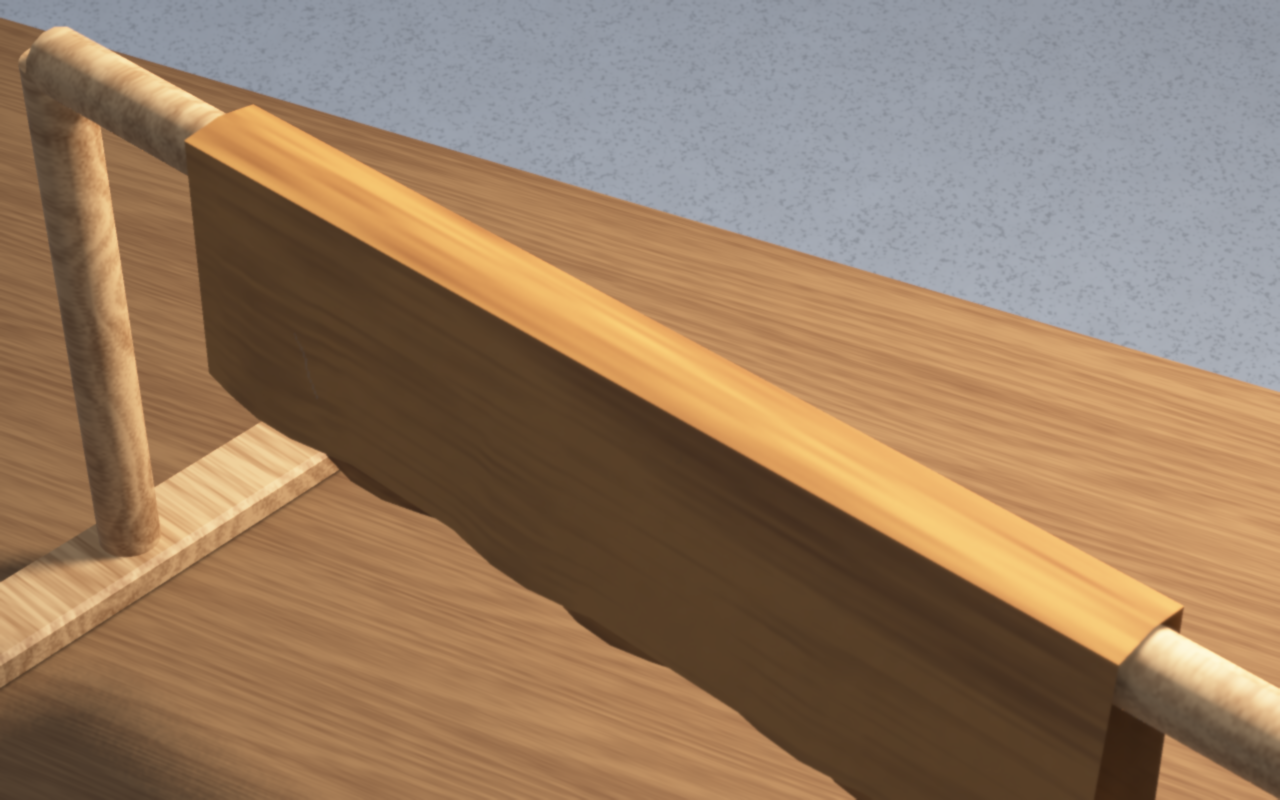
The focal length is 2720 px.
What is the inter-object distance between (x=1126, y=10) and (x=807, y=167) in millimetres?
433

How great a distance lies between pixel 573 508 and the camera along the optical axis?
64.8 cm

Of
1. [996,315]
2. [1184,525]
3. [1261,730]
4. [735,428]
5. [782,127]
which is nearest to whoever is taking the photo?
[1261,730]

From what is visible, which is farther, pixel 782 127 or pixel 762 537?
pixel 782 127

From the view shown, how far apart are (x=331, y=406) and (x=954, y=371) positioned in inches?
11.92

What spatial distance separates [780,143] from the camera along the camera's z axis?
8.245 ft

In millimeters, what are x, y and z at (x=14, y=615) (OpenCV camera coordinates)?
(-190, 66, 827)

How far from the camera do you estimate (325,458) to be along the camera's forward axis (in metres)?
0.888

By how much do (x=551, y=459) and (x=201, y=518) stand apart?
248mm

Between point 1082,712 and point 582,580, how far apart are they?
0.147 meters

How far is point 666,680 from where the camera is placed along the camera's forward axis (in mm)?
821

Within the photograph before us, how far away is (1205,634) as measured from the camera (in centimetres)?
83.5

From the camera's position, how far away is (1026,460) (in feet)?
2.958

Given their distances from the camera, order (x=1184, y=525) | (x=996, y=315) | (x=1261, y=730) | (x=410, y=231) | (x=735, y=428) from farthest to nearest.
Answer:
(x=996, y=315)
(x=1184, y=525)
(x=410, y=231)
(x=735, y=428)
(x=1261, y=730)

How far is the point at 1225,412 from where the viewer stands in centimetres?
92.1

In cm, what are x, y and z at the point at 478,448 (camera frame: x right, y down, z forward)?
(-4.0, 1.2, 66.5)

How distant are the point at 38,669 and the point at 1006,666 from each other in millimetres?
367

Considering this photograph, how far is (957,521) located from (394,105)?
2.036 meters

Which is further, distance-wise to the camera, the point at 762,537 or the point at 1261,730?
the point at 762,537

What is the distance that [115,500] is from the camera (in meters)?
0.833

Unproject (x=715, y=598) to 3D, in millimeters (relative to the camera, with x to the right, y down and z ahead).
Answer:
(17, 46, 625)

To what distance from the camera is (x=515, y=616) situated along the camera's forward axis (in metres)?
0.843

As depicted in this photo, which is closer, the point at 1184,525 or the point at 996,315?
the point at 1184,525
